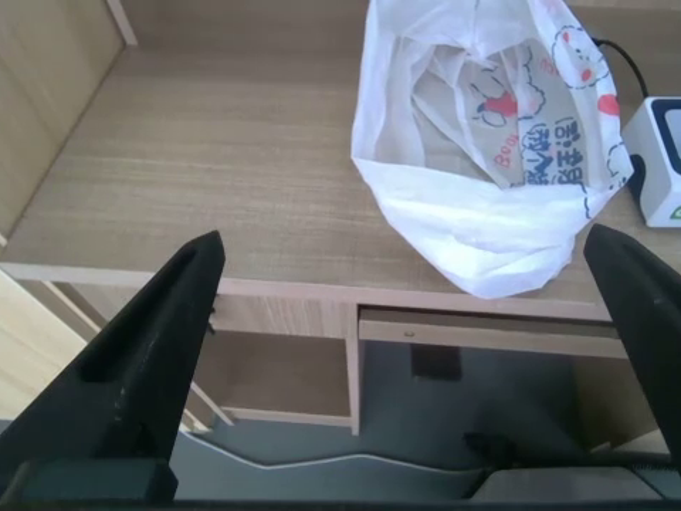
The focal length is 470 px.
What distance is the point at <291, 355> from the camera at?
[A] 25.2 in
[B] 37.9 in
B
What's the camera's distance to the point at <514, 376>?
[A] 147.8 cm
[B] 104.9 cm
B
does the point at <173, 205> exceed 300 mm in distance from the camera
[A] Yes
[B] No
A
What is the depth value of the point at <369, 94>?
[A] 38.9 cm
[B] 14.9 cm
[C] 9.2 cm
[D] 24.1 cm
A
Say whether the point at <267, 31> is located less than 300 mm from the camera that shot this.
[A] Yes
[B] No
B
